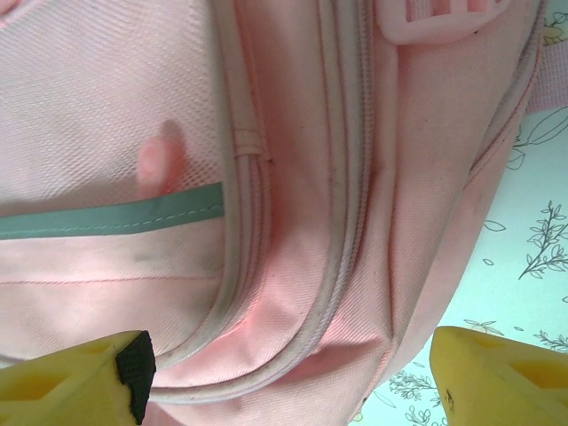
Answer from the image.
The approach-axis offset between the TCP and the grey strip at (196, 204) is 0.027m.
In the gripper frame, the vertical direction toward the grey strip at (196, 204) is up.
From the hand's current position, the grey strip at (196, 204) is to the left.
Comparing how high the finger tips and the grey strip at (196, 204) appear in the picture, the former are lower.
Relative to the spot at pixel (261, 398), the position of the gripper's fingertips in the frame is higher.
